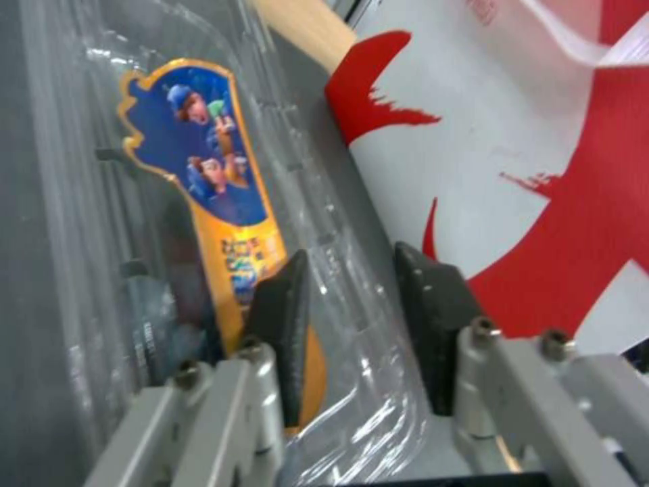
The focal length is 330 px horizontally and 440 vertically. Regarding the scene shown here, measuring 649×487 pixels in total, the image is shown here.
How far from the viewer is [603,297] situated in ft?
0.636

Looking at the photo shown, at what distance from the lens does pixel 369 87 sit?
0.314m

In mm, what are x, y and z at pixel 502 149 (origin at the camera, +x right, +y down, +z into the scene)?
(122, -50, 226)

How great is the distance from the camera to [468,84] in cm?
24.3

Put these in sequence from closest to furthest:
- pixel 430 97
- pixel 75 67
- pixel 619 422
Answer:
1. pixel 619 422
2. pixel 75 67
3. pixel 430 97

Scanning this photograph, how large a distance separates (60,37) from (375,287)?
0.678 ft

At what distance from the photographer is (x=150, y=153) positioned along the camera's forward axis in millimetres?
118

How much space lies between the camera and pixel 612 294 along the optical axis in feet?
0.627

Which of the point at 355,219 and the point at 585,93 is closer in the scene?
the point at 585,93

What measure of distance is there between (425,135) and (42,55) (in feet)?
0.784

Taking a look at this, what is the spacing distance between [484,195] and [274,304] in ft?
0.630

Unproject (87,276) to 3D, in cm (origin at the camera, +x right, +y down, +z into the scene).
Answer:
(-8.4, 0.8, 11.5)

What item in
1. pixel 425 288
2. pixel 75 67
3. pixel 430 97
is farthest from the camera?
pixel 430 97

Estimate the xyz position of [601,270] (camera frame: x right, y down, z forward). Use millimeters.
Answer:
(163, 10, 194)

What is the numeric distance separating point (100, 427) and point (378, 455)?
0.410ft

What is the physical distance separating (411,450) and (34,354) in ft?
0.567

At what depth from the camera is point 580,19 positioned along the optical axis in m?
0.196

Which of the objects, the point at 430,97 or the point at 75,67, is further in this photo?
the point at 430,97

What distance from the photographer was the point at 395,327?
233mm

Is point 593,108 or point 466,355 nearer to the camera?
point 466,355

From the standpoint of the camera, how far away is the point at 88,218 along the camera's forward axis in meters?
0.122

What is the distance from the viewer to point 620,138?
0.609 feet

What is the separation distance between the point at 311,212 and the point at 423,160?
10.2 centimetres
